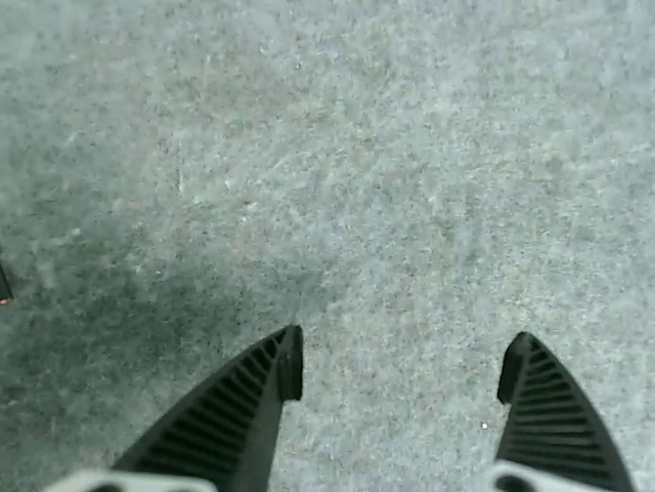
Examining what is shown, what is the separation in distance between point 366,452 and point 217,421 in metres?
0.12

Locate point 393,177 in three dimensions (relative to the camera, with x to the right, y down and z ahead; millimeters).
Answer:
(25, -32, 215)

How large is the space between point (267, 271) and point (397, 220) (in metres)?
0.06

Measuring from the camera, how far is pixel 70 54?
8.99 inches

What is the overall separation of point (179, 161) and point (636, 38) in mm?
233

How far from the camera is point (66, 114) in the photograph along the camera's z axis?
0.726 ft

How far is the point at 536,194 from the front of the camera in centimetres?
21.4

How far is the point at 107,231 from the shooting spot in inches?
8.23

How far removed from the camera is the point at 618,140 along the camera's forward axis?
0.22 m

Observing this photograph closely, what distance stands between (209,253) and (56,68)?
0.403 feet

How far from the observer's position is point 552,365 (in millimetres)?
103

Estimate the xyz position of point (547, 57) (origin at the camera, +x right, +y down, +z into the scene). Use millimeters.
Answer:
(102, -93, 228)

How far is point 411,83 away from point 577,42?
86mm

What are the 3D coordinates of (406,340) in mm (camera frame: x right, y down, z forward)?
(29, 41, 200)

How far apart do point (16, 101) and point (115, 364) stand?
13.7cm

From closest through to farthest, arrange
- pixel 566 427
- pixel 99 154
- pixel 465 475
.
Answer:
pixel 566 427 → pixel 465 475 → pixel 99 154

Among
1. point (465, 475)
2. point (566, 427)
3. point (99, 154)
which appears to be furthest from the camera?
point (99, 154)

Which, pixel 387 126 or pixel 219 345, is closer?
pixel 219 345

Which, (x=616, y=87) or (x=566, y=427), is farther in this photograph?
(x=616, y=87)

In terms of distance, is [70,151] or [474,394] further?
[70,151]

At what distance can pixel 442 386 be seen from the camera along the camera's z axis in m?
0.20

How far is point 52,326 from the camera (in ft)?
0.66

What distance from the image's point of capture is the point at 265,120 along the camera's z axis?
0.725 ft
